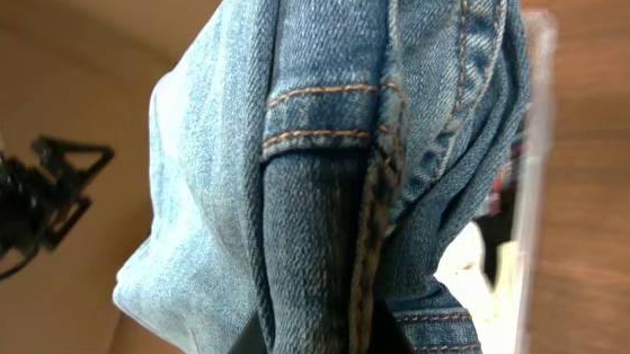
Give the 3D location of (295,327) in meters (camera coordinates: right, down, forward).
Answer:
(-0.003, 0.026, 0.064)

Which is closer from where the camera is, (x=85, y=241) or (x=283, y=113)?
(x=283, y=113)

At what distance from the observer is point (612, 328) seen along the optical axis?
328 millimetres

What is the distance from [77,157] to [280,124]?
0.401 metres

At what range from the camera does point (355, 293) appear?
0.210ft

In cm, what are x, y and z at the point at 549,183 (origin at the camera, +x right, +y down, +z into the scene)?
(26.6, 0.7, 40.3)

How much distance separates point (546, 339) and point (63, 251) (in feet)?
3.239

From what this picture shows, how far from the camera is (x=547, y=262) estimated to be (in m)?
0.380

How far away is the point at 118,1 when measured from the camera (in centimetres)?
78.5

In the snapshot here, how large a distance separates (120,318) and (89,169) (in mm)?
739

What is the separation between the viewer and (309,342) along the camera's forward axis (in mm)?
63

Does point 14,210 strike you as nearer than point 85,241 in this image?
Yes

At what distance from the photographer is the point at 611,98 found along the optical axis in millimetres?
390

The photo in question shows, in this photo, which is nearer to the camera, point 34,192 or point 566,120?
point 34,192

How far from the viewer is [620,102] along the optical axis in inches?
15.08

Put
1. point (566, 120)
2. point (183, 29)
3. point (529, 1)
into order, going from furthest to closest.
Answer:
point (183, 29) > point (529, 1) > point (566, 120)

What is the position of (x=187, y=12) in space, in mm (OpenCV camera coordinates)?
(-265, -342, 769)

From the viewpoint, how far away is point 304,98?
2.43 inches

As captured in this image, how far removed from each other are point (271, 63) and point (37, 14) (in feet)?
3.422

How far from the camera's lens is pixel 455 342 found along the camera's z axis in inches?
3.97

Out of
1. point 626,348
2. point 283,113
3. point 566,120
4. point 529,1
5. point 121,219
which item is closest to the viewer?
point 283,113

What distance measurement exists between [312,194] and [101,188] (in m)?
1.039
